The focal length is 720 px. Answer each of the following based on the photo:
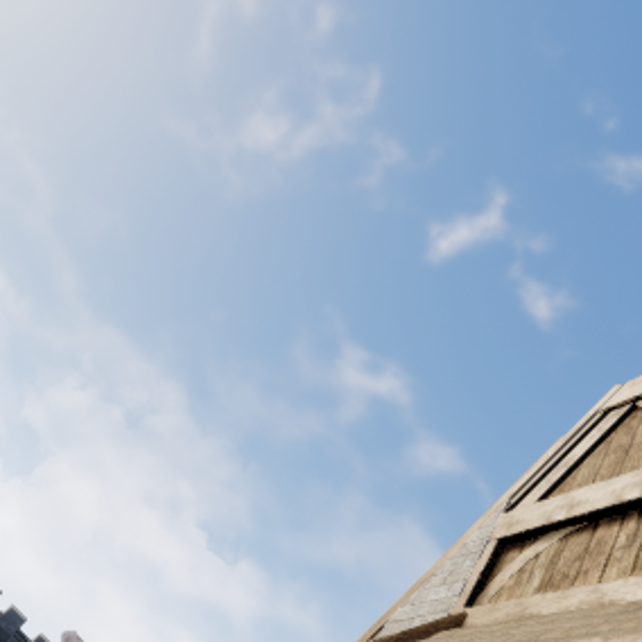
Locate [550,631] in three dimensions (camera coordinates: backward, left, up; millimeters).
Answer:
(-4516, -1366, -1927)

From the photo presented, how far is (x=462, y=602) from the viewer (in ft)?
21.1

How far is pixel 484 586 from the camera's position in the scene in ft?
21.6

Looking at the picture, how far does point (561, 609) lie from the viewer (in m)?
5.36

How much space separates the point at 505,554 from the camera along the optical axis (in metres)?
6.79

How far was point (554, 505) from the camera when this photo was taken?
6704 mm

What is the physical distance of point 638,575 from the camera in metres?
5.27

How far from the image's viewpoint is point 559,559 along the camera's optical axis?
20.1 ft

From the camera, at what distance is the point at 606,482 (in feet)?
21.0

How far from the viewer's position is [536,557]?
640 centimetres
